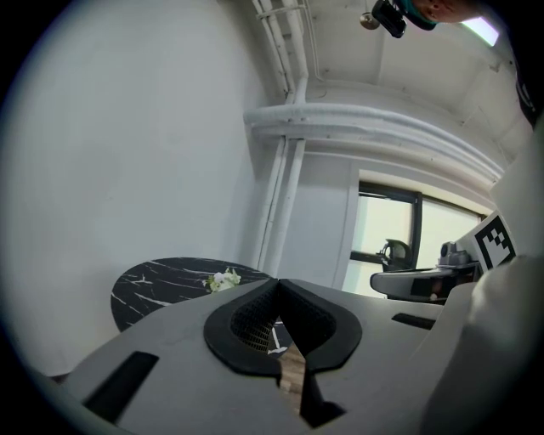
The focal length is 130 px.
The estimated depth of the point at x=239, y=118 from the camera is 0.97 m.
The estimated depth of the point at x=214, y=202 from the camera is 0.94 m.
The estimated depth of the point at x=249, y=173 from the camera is 1.30 m.
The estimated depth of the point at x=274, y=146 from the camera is 1.45 m.
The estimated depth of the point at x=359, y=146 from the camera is 1.13 m.
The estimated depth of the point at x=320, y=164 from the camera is 1.27 m.
